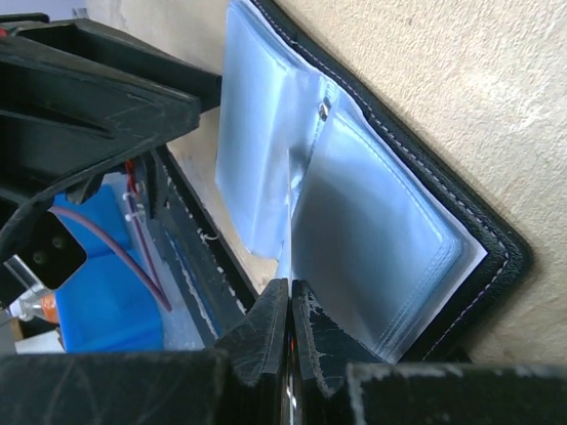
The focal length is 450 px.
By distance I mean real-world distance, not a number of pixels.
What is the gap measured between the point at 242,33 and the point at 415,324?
0.399ft

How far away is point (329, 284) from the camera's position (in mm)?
160

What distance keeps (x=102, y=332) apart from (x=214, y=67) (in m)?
0.43

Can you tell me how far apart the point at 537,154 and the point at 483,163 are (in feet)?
0.04

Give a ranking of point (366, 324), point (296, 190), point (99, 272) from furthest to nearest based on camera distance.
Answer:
1. point (99, 272)
2. point (296, 190)
3. point (366, 324)

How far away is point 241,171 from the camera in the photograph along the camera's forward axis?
194 millimetres

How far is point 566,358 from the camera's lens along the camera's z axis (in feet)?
0.30

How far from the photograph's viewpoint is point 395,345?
13.1cm

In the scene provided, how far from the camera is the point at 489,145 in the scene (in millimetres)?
98

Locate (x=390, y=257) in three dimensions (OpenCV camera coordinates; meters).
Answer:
(0.031, 0.013, 0.128)

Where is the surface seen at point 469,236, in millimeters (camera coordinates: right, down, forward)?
(43, 6, 102)

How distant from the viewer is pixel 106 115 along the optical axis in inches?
7.02

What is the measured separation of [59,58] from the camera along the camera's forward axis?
0.561 ft

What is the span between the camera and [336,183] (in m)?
0.14

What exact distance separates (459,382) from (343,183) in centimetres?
11.2

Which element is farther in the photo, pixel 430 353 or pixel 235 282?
pixel 235 282

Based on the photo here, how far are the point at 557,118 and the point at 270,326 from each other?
0.07 m

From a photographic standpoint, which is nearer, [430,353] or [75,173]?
[430,353]

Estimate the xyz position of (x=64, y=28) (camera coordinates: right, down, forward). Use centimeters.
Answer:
(-10.1, -8.5, 20.8)

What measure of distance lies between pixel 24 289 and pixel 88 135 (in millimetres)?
123

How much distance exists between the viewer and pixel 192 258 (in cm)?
36.4

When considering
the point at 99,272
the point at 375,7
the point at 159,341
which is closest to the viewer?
the point at 375,7
